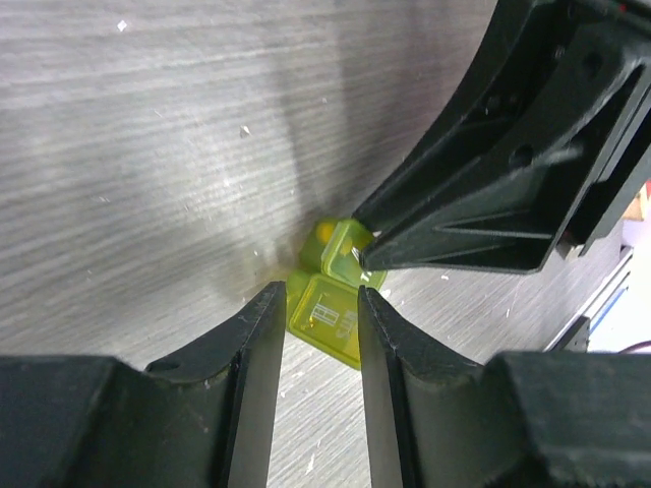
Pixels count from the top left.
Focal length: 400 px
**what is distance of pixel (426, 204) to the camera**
From the viewpoint of this photo, pixel (426, 204) is 16.4 centimeters away.

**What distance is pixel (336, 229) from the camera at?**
The distance from the camera to pixel (336, 229) comes out to 18.0 centimeters.

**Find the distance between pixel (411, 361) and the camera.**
The distance between the lens and pixel (411, 361) is 7.7 centimeters.

